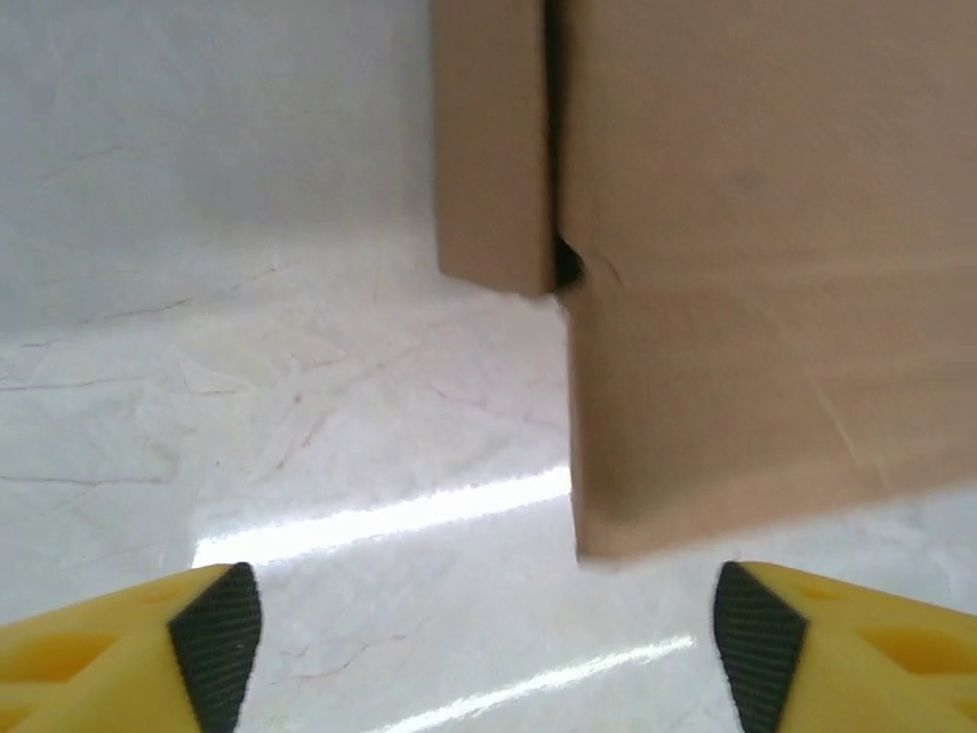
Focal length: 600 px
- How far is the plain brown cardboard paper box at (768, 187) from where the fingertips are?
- 82 millimeters
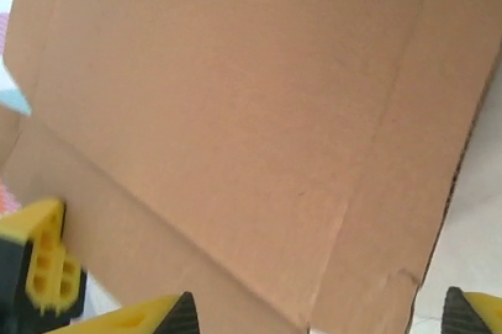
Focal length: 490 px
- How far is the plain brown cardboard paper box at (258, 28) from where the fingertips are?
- 141 millimeters
